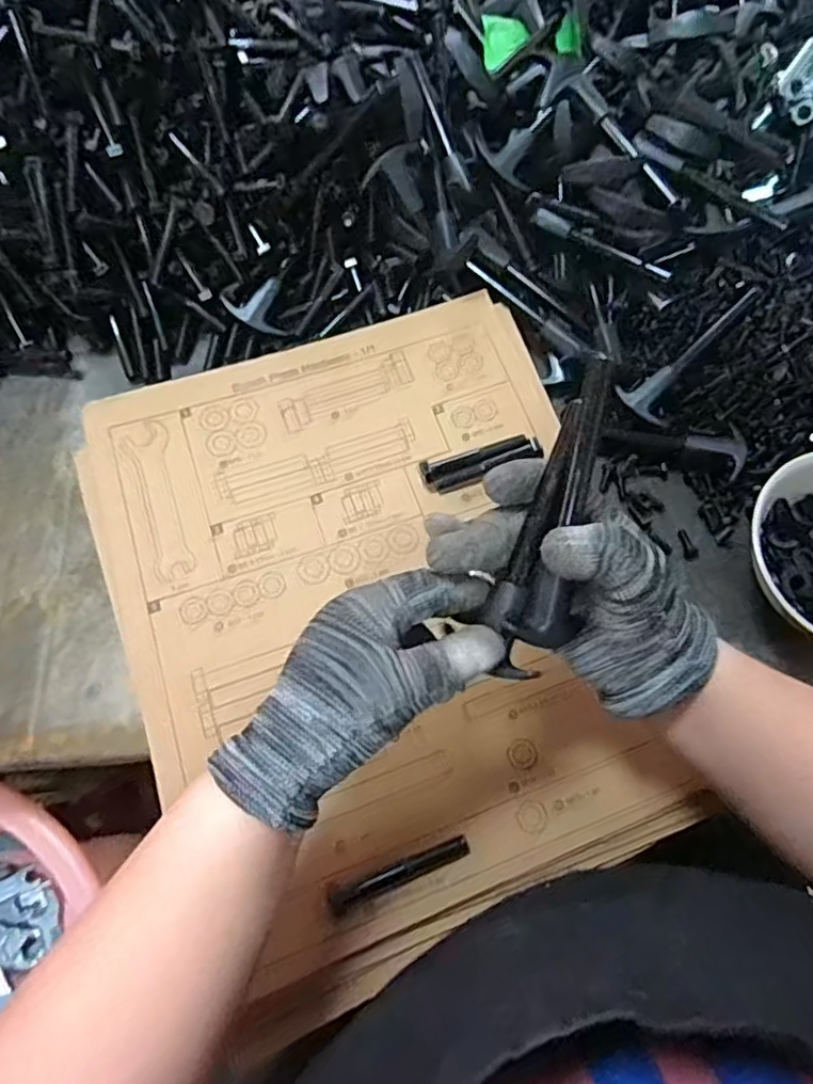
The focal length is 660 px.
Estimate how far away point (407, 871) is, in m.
0.343
